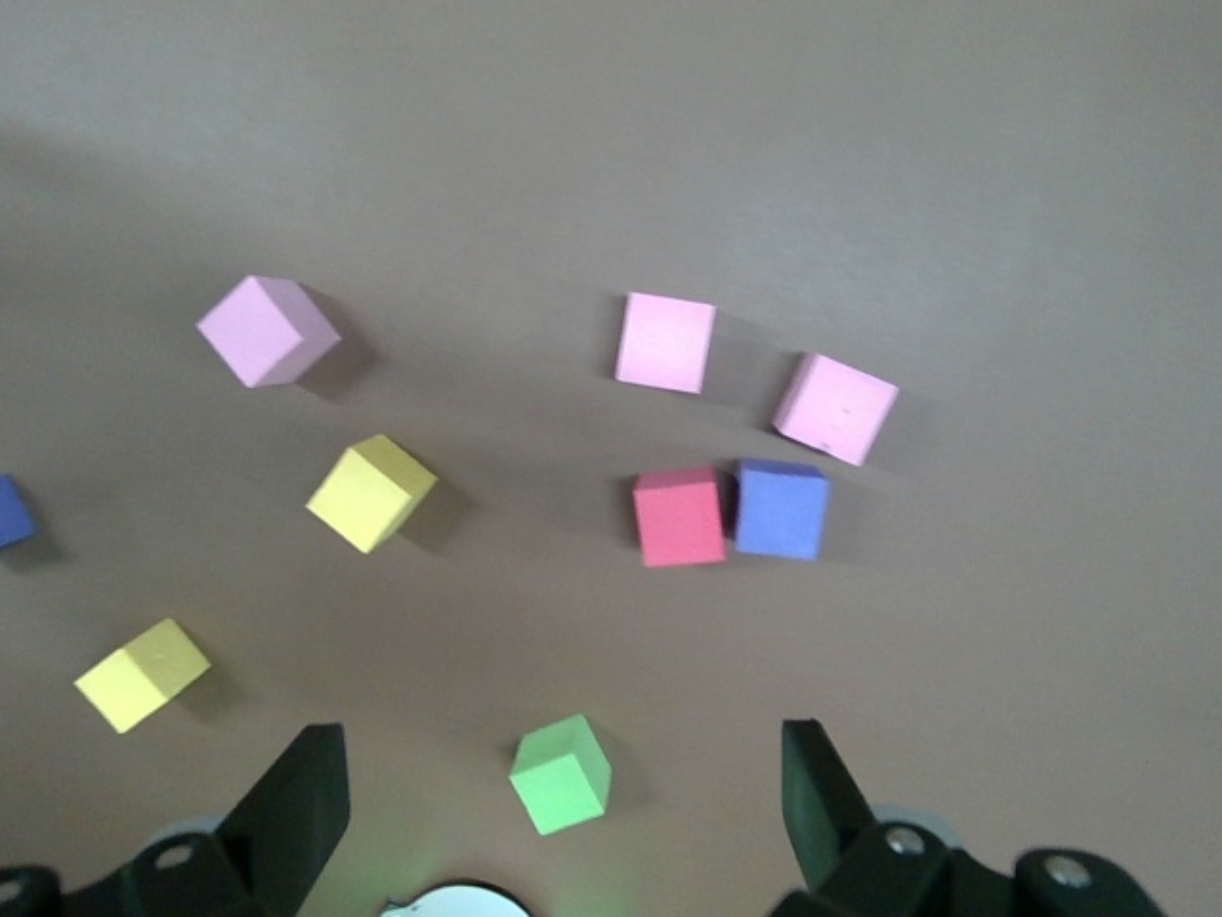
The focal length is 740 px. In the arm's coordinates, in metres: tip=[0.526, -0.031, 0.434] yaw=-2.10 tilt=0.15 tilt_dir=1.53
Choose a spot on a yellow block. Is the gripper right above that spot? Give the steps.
Yellow block: pixel (375, 486)
Going straight down, the gripper lands at: (670, 433)
Offset right in the picture ≈ -0.221 m
Offset up in the picture ≈ -0.033 m
Picture right, in the arm's axes = (cos(yaw), sin(yaw)) = (cos(-2.10), sin(-2.10)) = (-0.505, -0.863)
Picture up, in the arm's axes = (-sin(yaw), cos(yaw)) = (0.863, -0.505)
Move = offset right · picture right + offset up · picture up = -0.221 · (-0.505, -0.863) + (-0.033) · (0.863, -0.505) = (0.083, 0.207) m
New position = tip + move = (0.526, -0.031) + (0.083, 0.207) = (0.609, 0.176) m
Length of the move = √(0.083² + 0.207²) = 0.223 m
Lined up (within 0.02 m)? 0.223 ≥ 0.02, so no
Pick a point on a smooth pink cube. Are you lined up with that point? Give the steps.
Smooth pink cube: pixel (833, 409)
Going straight down, the gripper lands at: (670, 433)
Offset right in the picture ≈ 0.117 m
Offset up in the picture ≈ 0.026 m
Picture right, in the arm's axes = (cos(yaw), sin(yaw)) = (cos(-2.10), sin(-2.10)) = (-0.505, -0.863)
Picture up, in the arm's axes = (-sin(yaw), cos(yaw)) = (0.863, -0.505)
Move = offset right · picture right + offset up · picture up = 0.117 · (-0.505, -0.863) + 0.026 · (0.863, -0.505) = (-0.037, -0.114) m
New position = tip + move = (0.526, -0.031) + (-0.037, -0.114) = (0.489, -0.145) m
Length of the move = √((-0.037)² + (-0.114)²) = 0.120 m
Lined up (within 0.02 m)? 0.120 ≥ 0.02, so no
